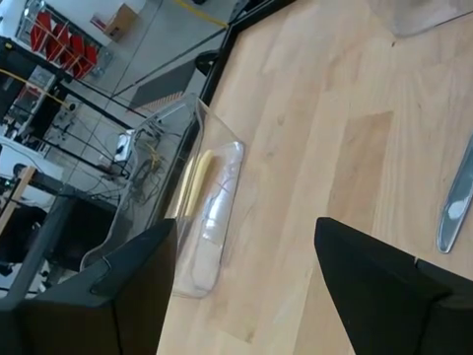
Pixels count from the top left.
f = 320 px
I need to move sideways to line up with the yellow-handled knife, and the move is 0.158 m right.
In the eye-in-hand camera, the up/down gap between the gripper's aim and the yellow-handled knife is 0.061 m down.
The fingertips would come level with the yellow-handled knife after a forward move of 0.106 m.
